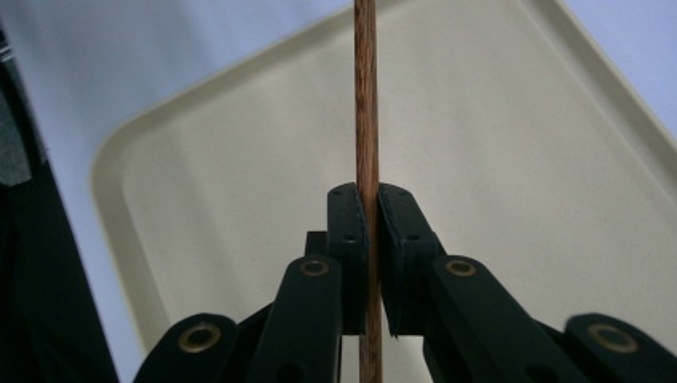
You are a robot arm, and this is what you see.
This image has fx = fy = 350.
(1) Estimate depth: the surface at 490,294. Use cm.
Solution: The depth is 6.1 cm.
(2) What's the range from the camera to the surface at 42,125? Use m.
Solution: The camera is 0.207 m from the surface at 42,125.
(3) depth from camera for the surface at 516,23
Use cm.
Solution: Roughly 19.0 cm from the viewpoint.
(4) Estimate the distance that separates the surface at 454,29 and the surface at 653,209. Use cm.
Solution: It comes to 13.5 cm.
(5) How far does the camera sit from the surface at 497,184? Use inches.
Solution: I'd estimate 6.9 in.
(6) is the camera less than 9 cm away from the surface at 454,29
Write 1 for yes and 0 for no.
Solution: 0
